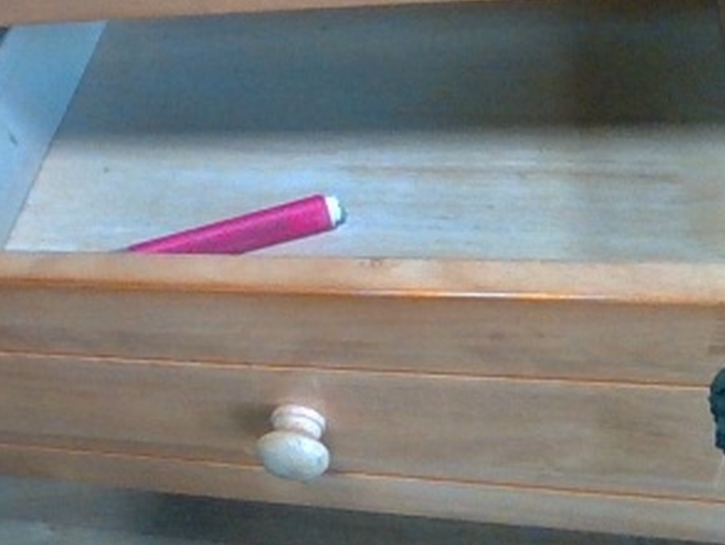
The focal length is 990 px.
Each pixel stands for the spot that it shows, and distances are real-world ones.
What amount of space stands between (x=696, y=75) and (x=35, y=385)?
323mm

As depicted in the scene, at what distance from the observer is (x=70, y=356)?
329mm

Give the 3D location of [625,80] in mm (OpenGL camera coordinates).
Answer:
(121, 91, -471)

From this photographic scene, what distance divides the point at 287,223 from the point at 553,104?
0.458 feet

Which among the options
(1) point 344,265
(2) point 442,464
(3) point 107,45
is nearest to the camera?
(1) point 344,265

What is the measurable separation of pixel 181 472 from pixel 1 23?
196mm

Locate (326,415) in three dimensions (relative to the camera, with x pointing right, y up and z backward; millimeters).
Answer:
(-13, -47, -336)

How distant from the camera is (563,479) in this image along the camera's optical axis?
0.349 m

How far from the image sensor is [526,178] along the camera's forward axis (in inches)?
17.36

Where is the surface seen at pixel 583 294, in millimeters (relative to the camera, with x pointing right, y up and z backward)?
(57, -5, -271)

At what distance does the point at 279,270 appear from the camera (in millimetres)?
287

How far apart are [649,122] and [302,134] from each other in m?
0.158

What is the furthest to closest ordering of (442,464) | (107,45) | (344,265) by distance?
(107,45), (442,464), (344,265)

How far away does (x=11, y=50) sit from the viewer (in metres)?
0.453

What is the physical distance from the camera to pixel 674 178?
428 mm

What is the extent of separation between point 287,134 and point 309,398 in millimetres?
187

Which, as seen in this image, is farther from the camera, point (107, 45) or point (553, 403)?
point (107, 45)

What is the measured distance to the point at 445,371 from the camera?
30.6 cm

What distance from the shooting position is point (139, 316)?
304mm

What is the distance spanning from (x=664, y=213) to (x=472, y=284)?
0.558ft

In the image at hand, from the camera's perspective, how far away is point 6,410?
14.49 inches

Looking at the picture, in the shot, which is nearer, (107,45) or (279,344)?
(279,344)
